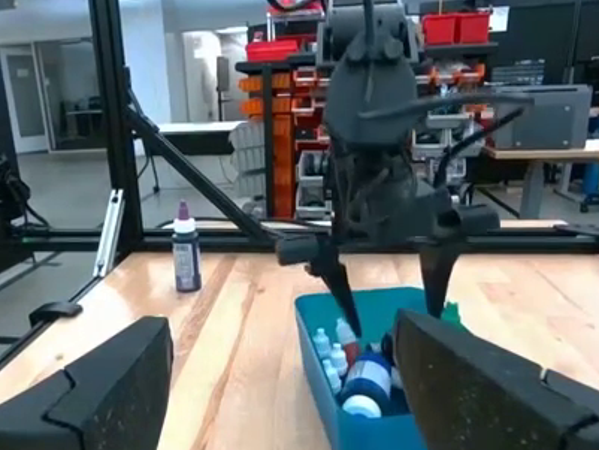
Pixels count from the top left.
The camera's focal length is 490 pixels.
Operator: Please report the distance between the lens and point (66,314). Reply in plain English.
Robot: Point (66,314) sits 0.55 m from the camera.
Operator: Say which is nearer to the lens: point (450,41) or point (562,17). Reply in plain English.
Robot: Out of point (450,41) and point (562,17), closest to the camera is point (450,41).
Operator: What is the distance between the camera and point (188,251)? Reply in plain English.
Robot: Along the camera's viewing axis, point (188,251) is 0.61 m out.
